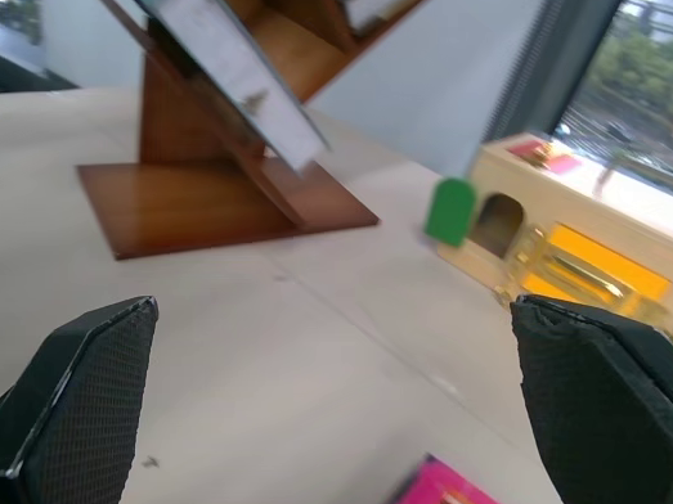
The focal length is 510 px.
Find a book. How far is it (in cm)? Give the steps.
Pixel: (233, 59)
Opposite edges: (201, 68), (244, 28)
Apparent size = sqrt((244 - 201)**2 + (68 - 28)**2) = 59 px
Real size ~ 4.0 cm
Depth = focal length * real size / apparent size = 510 * 4.0 / 59 = 34.6 cm
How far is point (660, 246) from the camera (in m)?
0.401
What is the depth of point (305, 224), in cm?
51.1
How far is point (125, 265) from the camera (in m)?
0.419
